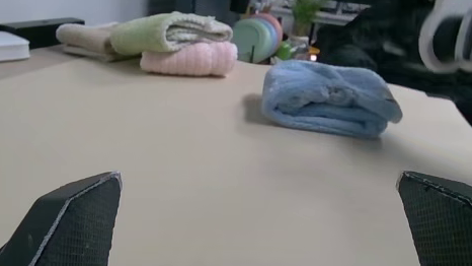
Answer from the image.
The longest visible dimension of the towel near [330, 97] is 151 mm.
